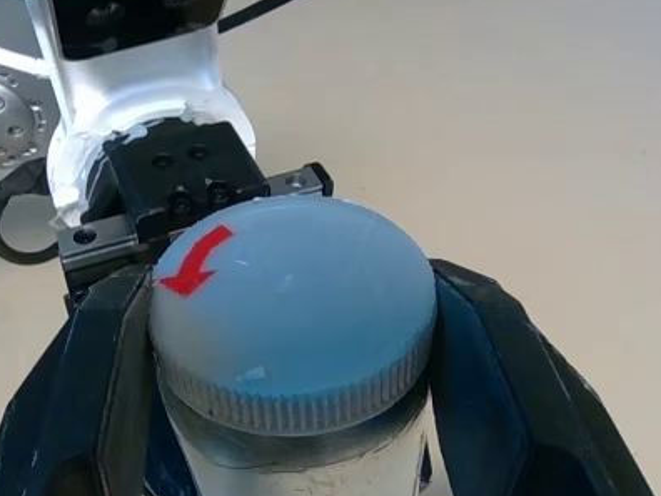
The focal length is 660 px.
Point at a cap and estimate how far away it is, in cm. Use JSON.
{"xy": [291, 323], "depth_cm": 10.2}
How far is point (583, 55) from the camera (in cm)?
57.7
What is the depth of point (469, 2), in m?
0.675
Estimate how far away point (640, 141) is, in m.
0.475
